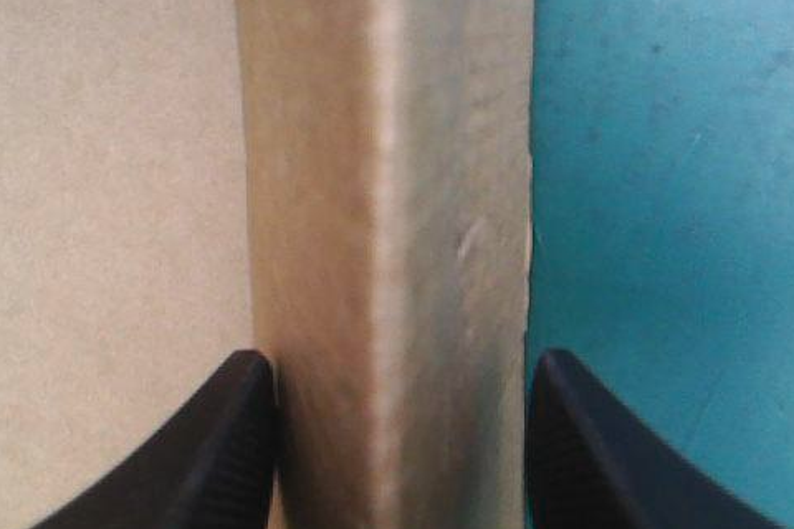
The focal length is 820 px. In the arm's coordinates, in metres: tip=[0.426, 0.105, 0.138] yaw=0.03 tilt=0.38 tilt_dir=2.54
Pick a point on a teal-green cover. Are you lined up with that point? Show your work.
Teal-green cover: pixel (727, 38)
Going straight down, the gripper lands at: (470, 315)
Error right in the picture ≈ 0.046 m
Error up in the picture ≈ 0.058 m
Picture right, in the arm's axes = (cos(yaw), sin(yaw)) = (cos(0.03), sin(0.03)) = (1.000, 0.030)
Picture up, in the arm's axes = (-sin(yaw), cos(yaw)) = (-0.030, 1.000)
Move = error right * picture right + error up * picture up = 0.046 * (1.000, 0.030) + 0.058 * (-0.030, 1.000) = (0.044, 0.059) m
Target = tip + move = (0.426, 0.105) + (0.044, 0.059) = (0.470, 0.164) m
Length of the move = sqrt(0.044^2 + 0.059^2) = 0.074 m
Lined up (within 0.02 m)? 0.074 >= 0.02, so no
